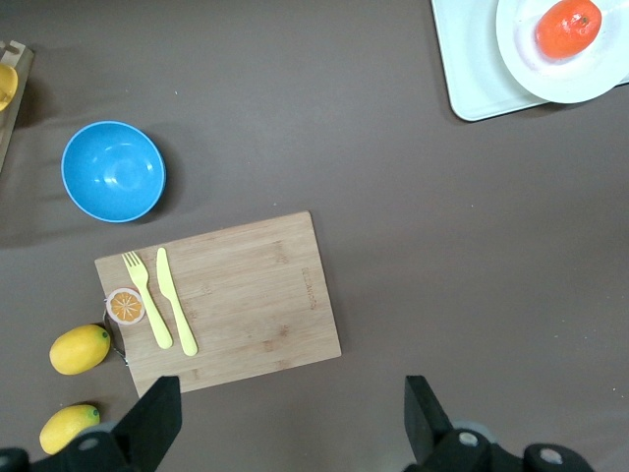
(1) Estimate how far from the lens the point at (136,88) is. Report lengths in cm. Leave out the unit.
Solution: 54.5
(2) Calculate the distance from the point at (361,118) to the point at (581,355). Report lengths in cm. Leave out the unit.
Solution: 54.7
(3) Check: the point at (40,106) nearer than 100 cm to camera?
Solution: Yep.
